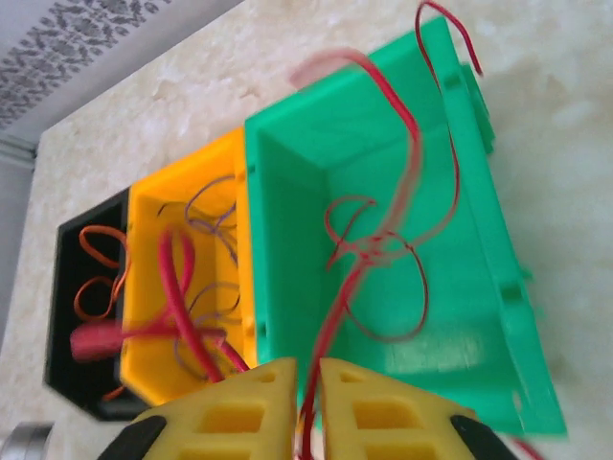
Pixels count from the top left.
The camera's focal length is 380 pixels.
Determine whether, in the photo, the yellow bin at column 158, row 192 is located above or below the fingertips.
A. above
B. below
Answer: A
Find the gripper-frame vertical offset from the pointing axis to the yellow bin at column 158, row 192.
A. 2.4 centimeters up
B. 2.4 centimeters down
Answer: B
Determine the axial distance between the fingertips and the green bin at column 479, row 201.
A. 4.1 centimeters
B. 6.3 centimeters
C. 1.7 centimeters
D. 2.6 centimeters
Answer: B
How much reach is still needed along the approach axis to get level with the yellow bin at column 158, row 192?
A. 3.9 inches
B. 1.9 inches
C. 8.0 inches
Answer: C
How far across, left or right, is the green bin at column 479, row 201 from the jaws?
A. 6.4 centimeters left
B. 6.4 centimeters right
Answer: B
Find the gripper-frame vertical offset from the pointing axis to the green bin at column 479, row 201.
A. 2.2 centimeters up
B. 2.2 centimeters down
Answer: A
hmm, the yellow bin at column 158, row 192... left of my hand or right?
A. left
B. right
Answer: A
